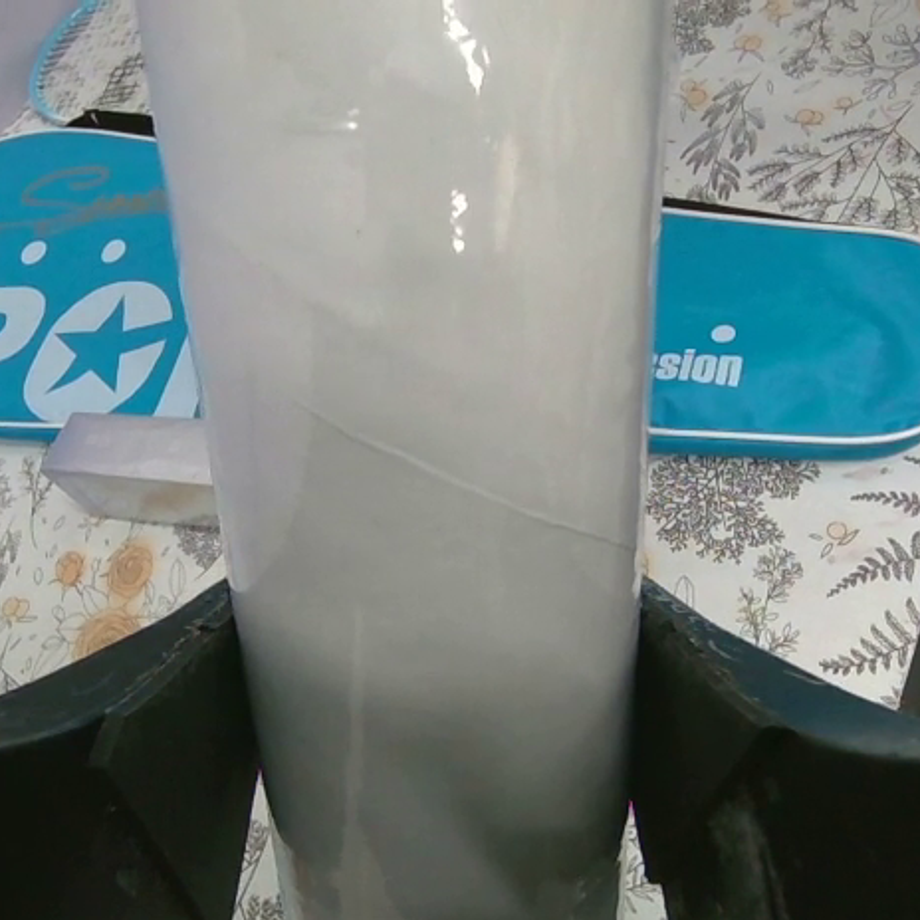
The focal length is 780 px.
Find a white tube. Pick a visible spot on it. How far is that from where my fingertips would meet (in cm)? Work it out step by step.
Where the fingertips would meet: pixel (443, 583), depth ≈ 14.9 cm
White tube: pixel (413, 197), depth ≈ 7.2 cm
Forward = object depth − fingertip depth = 7.2 − 14.9 = -7.7 cm
Right of the fingertips ≈ -0.2 cm
Down from the fingertips ≈ -4.6 cm
Total distance = √(forward² + right² + down²) = √((-7.7)² + (-0.2)² + (-4.6)²) = 9.0 cm
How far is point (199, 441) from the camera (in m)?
0.365
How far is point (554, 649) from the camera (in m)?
0.094
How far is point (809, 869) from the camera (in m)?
0.066
